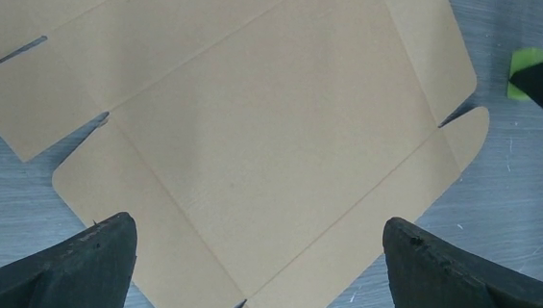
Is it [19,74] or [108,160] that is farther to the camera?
[108,160]

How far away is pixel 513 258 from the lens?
48.9 cm

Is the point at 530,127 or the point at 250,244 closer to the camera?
the point at 250,244

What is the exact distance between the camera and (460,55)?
407 mm

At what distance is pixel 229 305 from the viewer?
326 mm

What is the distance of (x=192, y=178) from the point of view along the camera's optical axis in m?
0.31

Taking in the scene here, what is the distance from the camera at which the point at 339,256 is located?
14.68 inches

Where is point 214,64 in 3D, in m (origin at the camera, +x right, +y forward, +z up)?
(-0.042, 0.308, 0.066)

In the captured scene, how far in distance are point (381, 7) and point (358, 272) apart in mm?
240

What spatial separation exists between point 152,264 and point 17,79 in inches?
5.90

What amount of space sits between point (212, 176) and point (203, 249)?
0.186 feet

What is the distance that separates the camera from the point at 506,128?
46.3cm

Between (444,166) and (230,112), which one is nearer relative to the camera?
(230,112)

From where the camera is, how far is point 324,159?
358 mm

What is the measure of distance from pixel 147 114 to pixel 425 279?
0.754 ft

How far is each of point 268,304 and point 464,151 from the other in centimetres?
25.5

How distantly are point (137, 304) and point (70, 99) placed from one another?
152mm

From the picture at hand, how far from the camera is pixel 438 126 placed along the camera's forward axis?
415mm

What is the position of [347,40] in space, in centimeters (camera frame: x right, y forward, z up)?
(6.4, 35.9, 9.6)

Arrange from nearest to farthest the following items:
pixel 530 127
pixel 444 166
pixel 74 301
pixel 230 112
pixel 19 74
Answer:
pixel 74 301, pixel 19 74, pixel 230 112, pixel 444 166, pixel 530 127

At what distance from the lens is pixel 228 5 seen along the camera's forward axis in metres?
0.31

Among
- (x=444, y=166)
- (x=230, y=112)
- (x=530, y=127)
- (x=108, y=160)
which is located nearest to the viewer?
(x=108, y=160)

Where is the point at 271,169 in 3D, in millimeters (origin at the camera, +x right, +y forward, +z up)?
(0, 336, -13)
